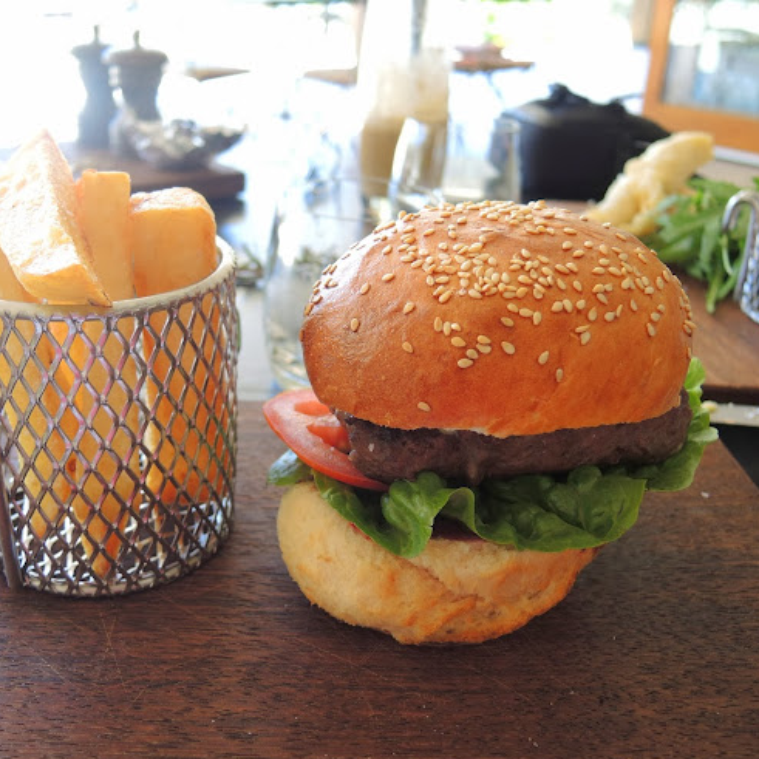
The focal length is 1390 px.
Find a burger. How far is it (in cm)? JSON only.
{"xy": [481, 418], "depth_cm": 34.4}
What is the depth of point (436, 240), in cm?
36.6
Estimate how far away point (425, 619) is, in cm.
36.4
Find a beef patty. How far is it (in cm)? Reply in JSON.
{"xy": [510, 450], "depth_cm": 36.0}
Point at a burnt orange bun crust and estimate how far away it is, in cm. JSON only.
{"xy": [496, 323], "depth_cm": 34.4}
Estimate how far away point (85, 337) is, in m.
0.35
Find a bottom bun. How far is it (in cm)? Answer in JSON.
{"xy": [419, 582], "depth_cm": 36.3}
